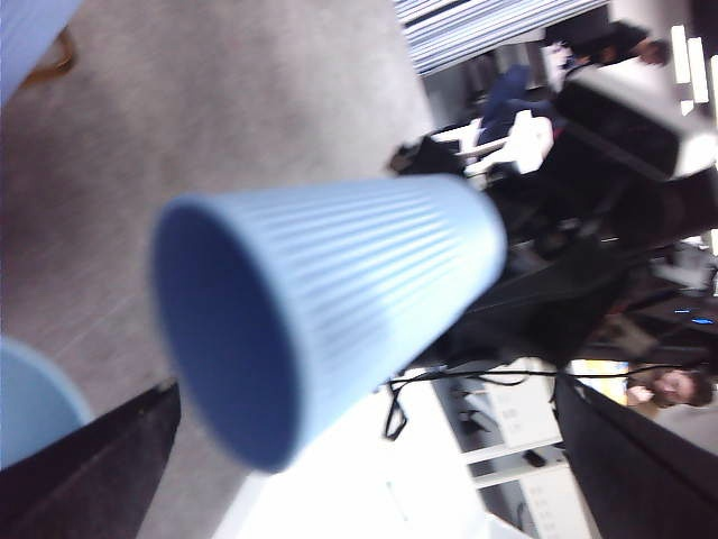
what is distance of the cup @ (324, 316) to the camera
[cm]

10.0cm, roughly.

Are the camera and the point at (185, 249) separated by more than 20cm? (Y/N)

N

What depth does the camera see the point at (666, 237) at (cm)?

22.3cm, roughly.

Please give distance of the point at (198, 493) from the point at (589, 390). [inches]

My estimate is 10.5in.

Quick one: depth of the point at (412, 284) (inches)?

The camera is 5.0in from the point at (412, 284).

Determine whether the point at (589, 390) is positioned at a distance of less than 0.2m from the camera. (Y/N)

Y

